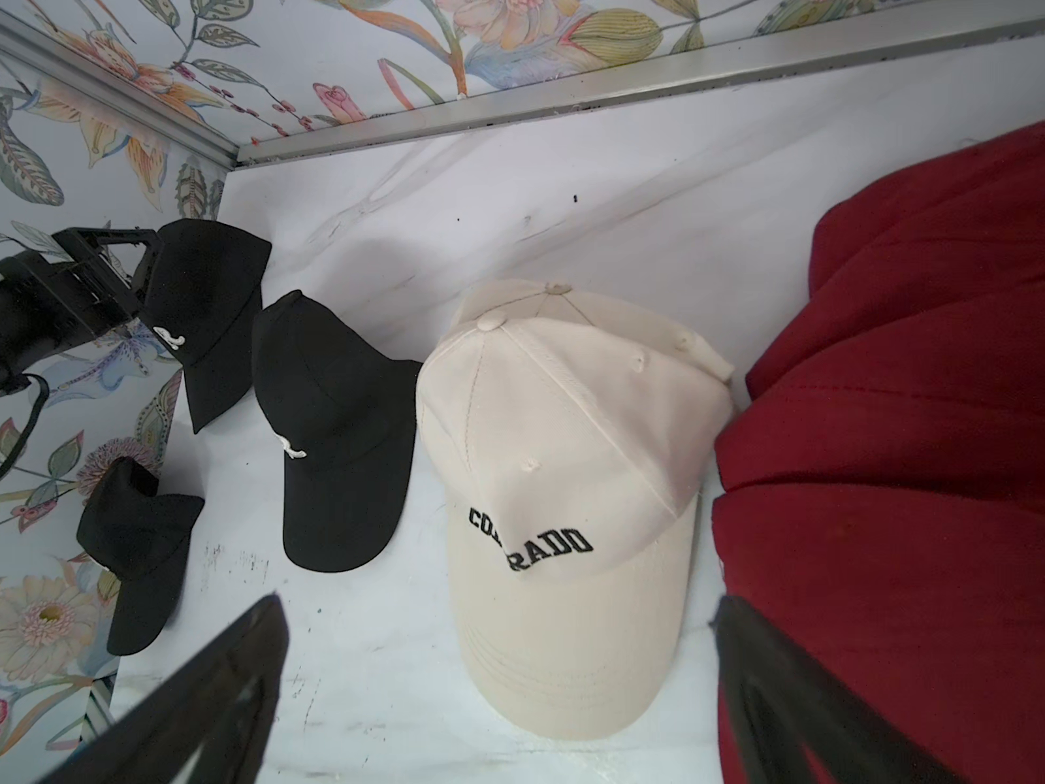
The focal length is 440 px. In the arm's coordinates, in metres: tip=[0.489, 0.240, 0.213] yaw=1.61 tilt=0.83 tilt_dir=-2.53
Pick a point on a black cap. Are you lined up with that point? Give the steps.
Black cap: at (332, 390)
Where the gripper would land, going straight down: (656, 539)
Offset right in the picture ≈ -0.213 m
Offset up in the picture ≈ 0.085 m
Picture right, in the arm's axes = (cos(yaw), sin(yaw)) = (cos(1.61), sin(1.61)) = (-0.039, 0.999)
Picture up, in the arm's axes = (-sin(yaw), cos(yaw)) = (-0.999, -0.039)
Move = offset right × picture right + offset up × picture up = -0.213 × (-0.039, 0.999) + 0.085 × (-0.999, -0.039) = (-0.077, -0.216) m
Goal = tip + move = (0.489, 0.240) + (-0.077, -0.216) = (0.412, 0.024) m
Distance to move = √((-0.077)² + (-0.216)²) = 0.229 m
Lined up (within 0.02 m)? 0.229 ≥ 0.02, so no
